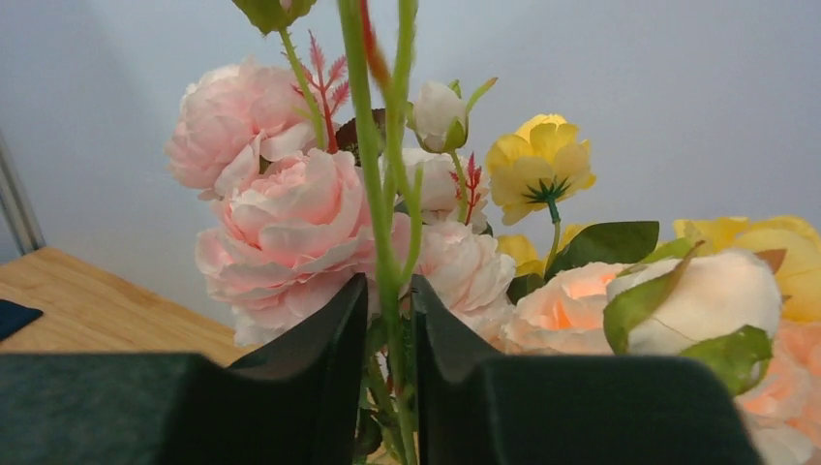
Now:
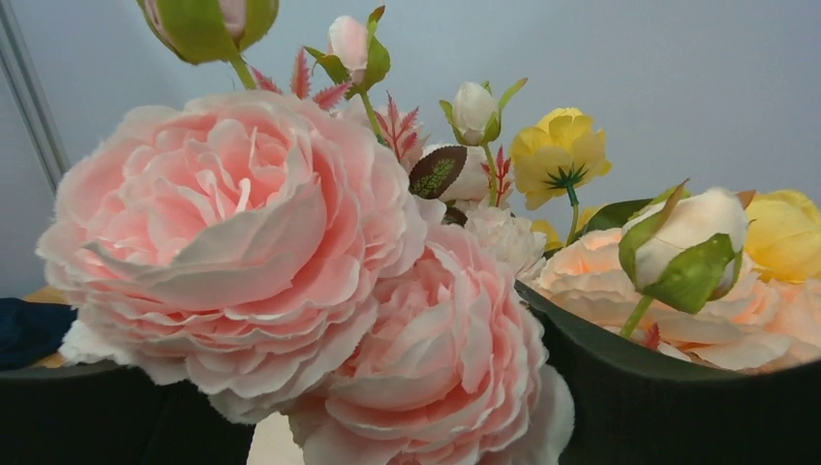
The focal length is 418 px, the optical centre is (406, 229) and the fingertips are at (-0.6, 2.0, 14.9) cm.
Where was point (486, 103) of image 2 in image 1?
[448, 105]
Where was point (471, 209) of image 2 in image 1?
[441, 224]
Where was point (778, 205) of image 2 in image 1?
[782, 235]
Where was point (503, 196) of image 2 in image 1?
[476, 208]
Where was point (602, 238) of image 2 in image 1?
[585, 281]
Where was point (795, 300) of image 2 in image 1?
[812, 358]
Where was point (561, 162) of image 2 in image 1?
[542, 174]
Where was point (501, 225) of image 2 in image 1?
[458, 241]
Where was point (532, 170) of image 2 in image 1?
[511, 181]
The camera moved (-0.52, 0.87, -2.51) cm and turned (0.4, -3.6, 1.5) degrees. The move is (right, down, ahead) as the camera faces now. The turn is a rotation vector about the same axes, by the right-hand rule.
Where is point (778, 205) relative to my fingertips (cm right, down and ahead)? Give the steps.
Match in image 1: (782, 235)
Lens distortion: small
Corrected for the turn = (782, 235) rotated by (-0.4, 3.6, -1.5) degrees = (833, 228)
Parallax in x = 833 − 778 = 55 px
Pixels from centre = 833 − 406 = 427 px
Depth = (focal length × move right − pixels from centre × move ahead) ÷ parallax = (418 × (-0.52) − 427 × (-2.51)) ÷ 55 = (-217.36 − (-1071.77)) ÷ 55 = 854.41 ÷ 55 = 15.5 cm
Right of the camera ≈ 14.0 cm
Down from the camera ≈ -0.9 cm
Offset = (right, down, depth) − fingertips = (14.0, -0.9, 15.5) − (-0.6, 2.0, 14.9) = (14.6, -2.9, 0.6) cm
Would the fingertips close on that exact spot? no
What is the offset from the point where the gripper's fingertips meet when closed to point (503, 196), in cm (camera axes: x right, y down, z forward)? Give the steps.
Match in image 1: (476, 208)
Lens distortion: small, but the point shifts too little to triangulate reliably
Estimated depth ≈ 23.7 cm
Right of the camera = (x − centre x) × depth ÷ focal length = (503 − 406) × 23.7 ÷ 418 = 5.5 cm
Down from the camera = (y − centre y) × depth ÷ focal length = (196 − 229) × 23.7 ÷ 418 = -1.9 cm
Offset = (right, down, depth) − fingertips = (5.5, -1.9, 23.7) − (-0.6, 2.0, 14.9) = (6.1, -3.9, 8.8) cm
Would the fingertips close on that exact spot? no
